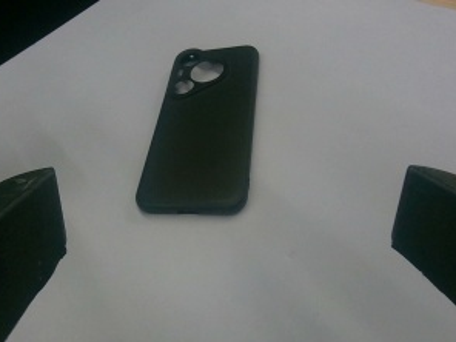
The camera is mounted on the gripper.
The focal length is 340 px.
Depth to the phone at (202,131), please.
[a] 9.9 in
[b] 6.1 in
a
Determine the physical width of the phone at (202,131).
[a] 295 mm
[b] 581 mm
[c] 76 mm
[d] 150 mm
c
